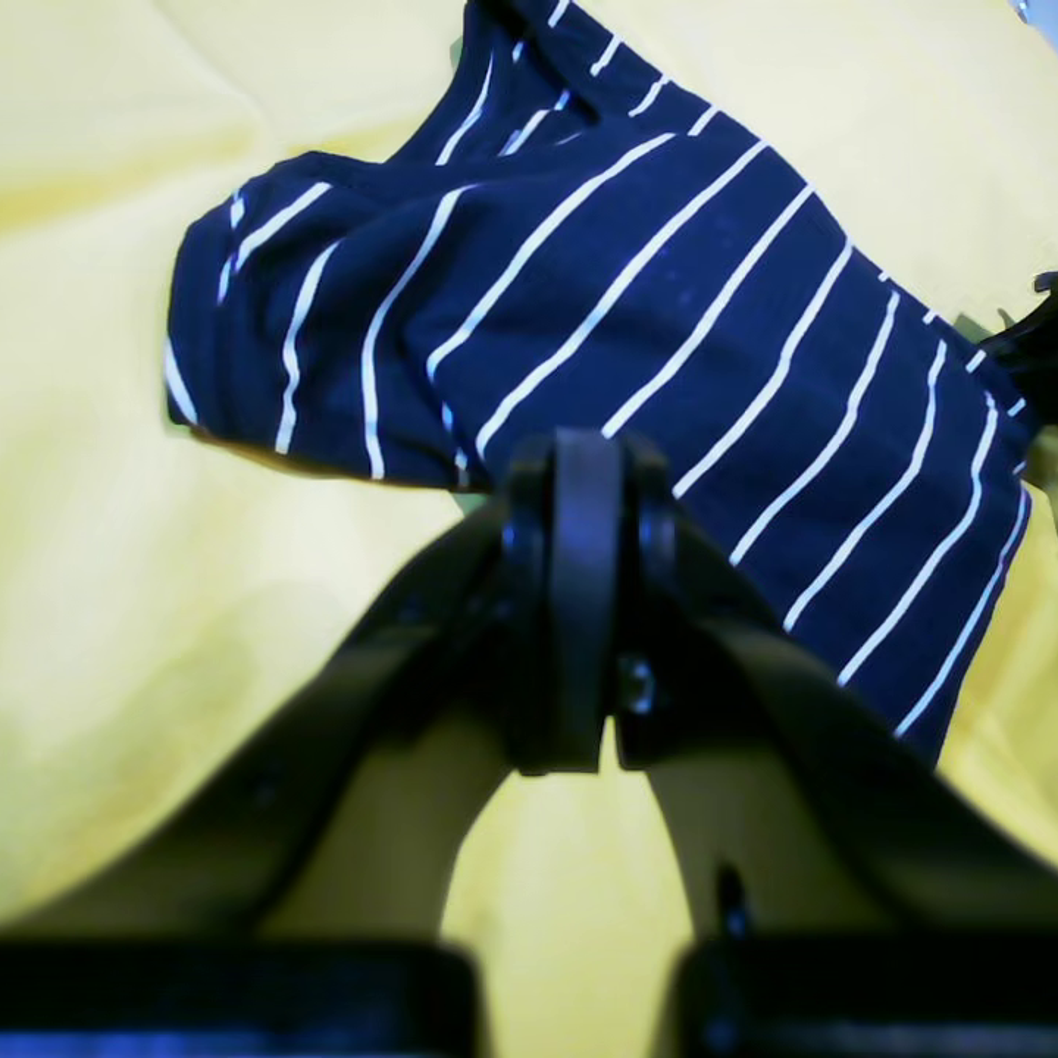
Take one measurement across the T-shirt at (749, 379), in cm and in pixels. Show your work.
Real size ≈ 33.1 cm
Opposite edges: (273, 167), (1029, 504)
Apparent size = sqrt((1029 - 273)^2 + (504 - 167)^2) = 828 px
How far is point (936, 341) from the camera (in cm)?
37.2
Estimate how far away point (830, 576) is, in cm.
28.8
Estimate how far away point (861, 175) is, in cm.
41.6
